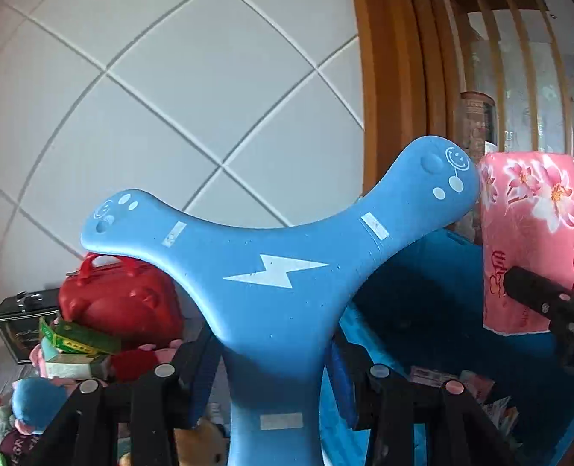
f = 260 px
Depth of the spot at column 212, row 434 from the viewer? About 24.7 cm
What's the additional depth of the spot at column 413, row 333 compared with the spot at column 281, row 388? About 54.6 cm
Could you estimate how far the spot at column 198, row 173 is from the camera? About 63.6 cm
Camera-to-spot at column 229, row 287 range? About 10.4 cm
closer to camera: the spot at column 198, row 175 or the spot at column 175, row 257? The spot at column 175, row 257
